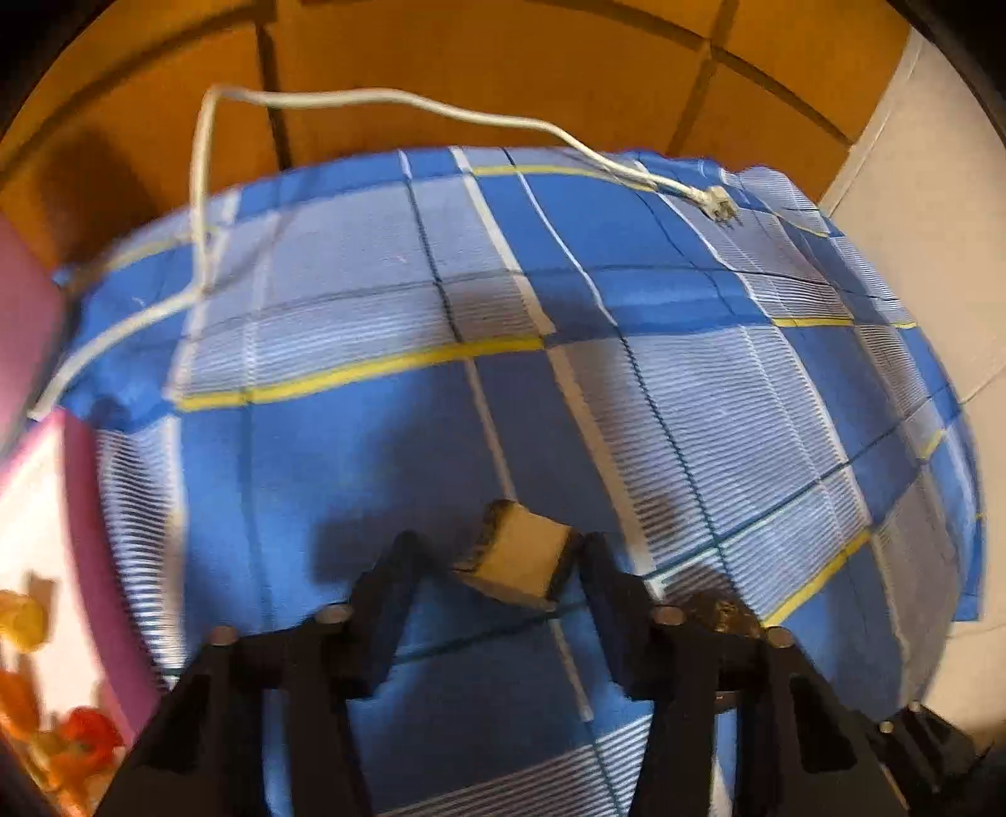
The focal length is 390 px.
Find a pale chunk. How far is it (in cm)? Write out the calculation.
Pixel: (519, 557)
Endpoints: (478, 538), (563, 577)
Span in the image = sqrt((563 - 478)^2 + (577 - 538)^2) = 94 px
True span: about 2.6 cm
Depth = focal length * true span / span in the image = 390 * 2.6 / 94 = 10.8 cm
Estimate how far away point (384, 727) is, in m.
0.095
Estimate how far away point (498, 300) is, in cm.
17.7
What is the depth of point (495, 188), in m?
0.219
